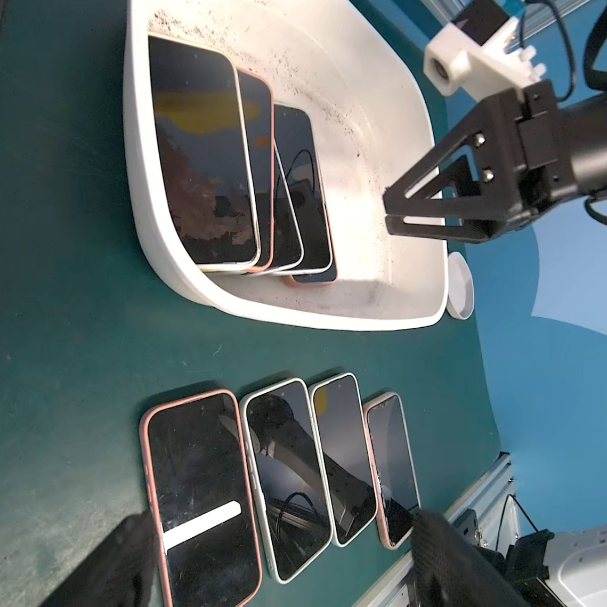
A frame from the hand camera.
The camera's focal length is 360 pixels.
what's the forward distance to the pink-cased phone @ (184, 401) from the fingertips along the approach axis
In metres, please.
0.134 m
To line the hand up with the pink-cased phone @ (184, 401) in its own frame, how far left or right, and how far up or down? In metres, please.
left by 0.071 m / down by 0.076 m
